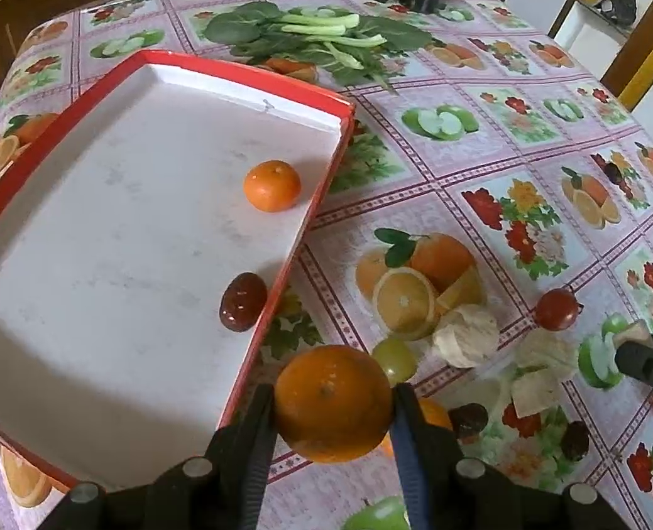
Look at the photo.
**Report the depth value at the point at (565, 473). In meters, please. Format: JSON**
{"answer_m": 0.183}

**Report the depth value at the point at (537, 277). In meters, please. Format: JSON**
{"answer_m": 0.256}

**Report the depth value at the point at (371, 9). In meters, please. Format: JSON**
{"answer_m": 0.456}

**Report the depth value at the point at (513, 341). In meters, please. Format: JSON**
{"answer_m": 0.227}

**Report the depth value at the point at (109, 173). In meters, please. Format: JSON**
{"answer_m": 0.232}

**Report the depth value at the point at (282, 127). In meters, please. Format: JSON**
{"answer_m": 0.285}

